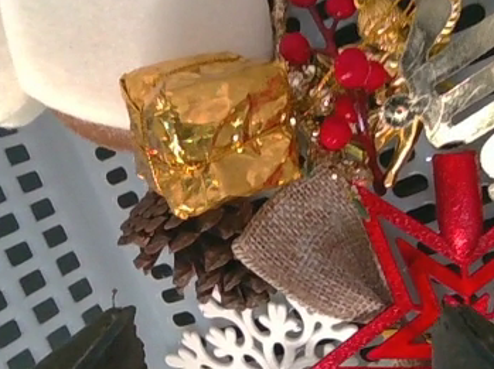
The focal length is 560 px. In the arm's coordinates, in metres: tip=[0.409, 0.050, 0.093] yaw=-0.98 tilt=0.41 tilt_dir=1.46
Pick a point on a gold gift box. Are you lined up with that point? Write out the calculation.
Gold gift box: pixel (211, 132)
Going straight down, the gripper lands at: (364, 213)
Offset right in the image ≈ -0.031 m
Offset up in the image ≈ 0.028 m
Image right, in the arm's axes = (cos(yaw), sin(yaw)) = (cos(-0.98), sin(-0.98)) = (0.557, -0.830)
Image up, in the arm's axes = (-sin(yaw), cos(yaw)) = (0.830, 0.557)
Move = offset right × image right + offset up × image up = -0.031 × (0.557, -0.830) + 0.028 × (0.830, 0.557) = (0.006, 0.041) m
Target = tip + move = (0.409, 0.050) + (0.006, 0.041) = (0.415, 0.091) m
Length of the move = √(0.006² + 0.041²) = 0.041 m
Lined up (within 0.02 m)? 0.041 ≥ 0.02, so no
